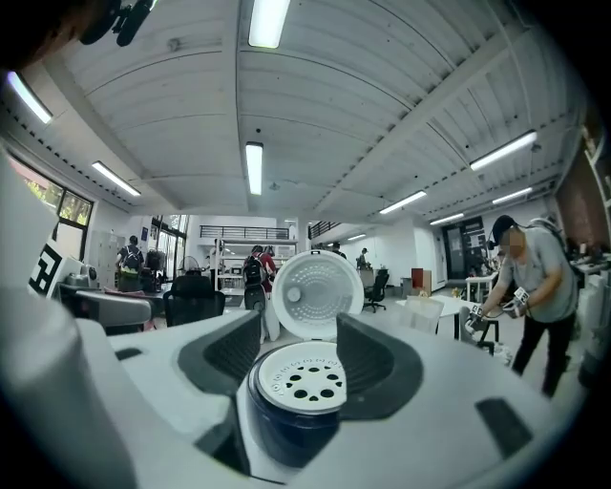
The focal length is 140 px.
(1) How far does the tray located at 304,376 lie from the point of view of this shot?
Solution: That's 26 centimetres.
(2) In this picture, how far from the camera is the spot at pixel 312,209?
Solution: Somewhere near 414 centimetres.
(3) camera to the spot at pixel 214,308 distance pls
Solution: It's about 102 centimetres away.
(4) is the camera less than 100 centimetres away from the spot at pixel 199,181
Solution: No.
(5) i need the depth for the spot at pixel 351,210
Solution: Maybe 411 centimetres.
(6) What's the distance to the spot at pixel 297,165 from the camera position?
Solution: About 226 centimetres.
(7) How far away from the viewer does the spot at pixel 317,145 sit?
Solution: Roughly 182 centimetres from the viewpoint.
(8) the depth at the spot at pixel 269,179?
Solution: Maybe 260 centimetres.
